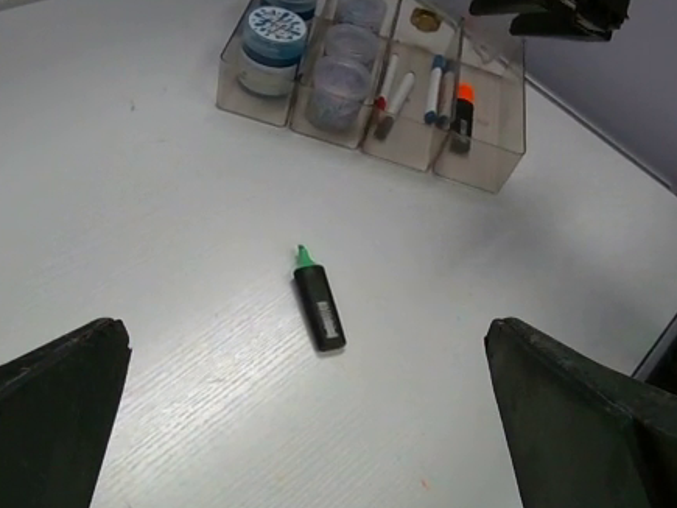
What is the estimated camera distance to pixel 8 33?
2.024 feet

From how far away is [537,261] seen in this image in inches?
23.83

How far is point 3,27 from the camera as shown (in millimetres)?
621

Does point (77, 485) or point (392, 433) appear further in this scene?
point (392, 433)

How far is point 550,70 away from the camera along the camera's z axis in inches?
32.55

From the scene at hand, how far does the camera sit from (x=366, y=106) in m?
0.598

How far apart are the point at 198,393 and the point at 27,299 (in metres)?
0.148

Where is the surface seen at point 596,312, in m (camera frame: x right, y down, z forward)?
(0.247, 0.056, 0.583)

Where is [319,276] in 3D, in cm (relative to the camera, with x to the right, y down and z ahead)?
(-1.6, 1.9, 51.0)

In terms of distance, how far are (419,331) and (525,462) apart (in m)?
0.398

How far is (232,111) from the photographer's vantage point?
0.625m

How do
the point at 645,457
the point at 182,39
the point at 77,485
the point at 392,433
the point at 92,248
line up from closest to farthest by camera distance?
1. the point at 645,457
2. the point at 77,485
3. the point at 392,433
4. the point at 92,248
5. the point at 182,39

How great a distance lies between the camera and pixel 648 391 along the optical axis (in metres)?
0.096

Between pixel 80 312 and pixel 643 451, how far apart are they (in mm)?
445

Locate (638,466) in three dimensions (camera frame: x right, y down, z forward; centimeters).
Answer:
(3.9, 2.7, 7.8)

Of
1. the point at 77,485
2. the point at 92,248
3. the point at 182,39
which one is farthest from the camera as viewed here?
the point at 182,39

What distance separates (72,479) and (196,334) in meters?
0.355

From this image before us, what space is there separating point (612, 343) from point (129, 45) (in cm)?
57.4

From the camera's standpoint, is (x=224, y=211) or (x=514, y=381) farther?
(x=224, y=211)

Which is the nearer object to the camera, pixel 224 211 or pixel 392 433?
pixel 392 433

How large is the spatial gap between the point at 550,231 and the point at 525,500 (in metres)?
0.545

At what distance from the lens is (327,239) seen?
0.557 m

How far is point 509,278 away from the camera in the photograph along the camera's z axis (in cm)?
58.2
